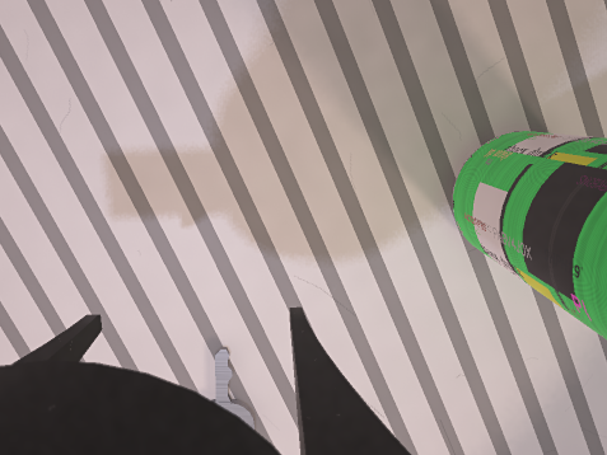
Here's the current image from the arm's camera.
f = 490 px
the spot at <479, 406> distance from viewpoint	23.5 centimeters
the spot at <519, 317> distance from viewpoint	22.6 centimeters
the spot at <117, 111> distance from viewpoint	19.5 centimeters
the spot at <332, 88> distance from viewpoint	19.8 centimeters
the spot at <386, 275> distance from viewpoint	21.8 centimeters
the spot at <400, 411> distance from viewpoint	23.4 centimeters
